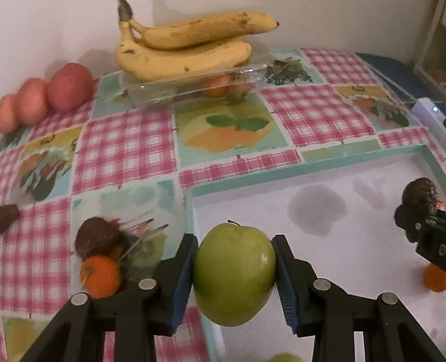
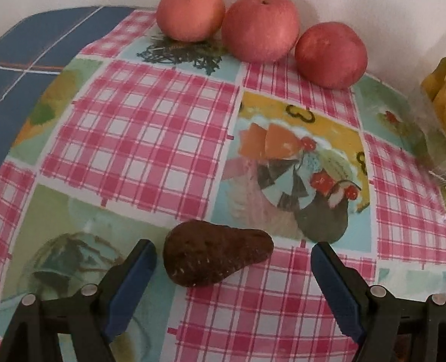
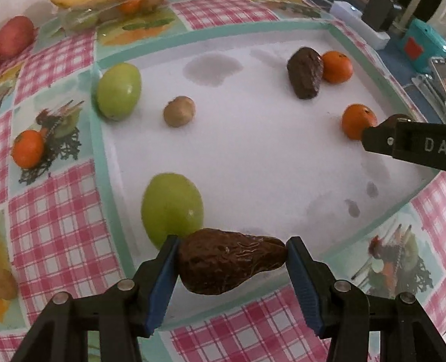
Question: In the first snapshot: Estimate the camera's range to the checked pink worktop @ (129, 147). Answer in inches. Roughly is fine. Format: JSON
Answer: {"value_in": 10}

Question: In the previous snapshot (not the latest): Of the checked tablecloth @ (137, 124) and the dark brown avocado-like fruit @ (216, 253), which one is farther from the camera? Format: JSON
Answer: {"value": "checked tablecloth"}

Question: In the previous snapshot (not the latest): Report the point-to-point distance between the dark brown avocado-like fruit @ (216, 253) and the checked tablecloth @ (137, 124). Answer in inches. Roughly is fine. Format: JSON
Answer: {"value_in": 4}

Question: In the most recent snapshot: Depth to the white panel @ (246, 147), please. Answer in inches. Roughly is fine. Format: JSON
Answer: {"value_in": 7}

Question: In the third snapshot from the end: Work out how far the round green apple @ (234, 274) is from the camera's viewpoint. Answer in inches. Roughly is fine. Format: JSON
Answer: {"value_in": 4}

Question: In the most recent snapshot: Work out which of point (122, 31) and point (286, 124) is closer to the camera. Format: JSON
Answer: {"value": "point (286, 124)"}

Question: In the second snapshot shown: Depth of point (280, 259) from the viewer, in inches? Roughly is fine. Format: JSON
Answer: {"value_in": 5}

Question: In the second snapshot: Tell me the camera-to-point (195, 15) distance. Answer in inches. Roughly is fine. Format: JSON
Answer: {"value_in": 7}

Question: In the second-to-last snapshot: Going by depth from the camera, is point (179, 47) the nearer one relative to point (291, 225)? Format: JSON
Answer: {"value": false}

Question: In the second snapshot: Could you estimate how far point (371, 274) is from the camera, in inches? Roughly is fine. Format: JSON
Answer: {"value_in": 5}

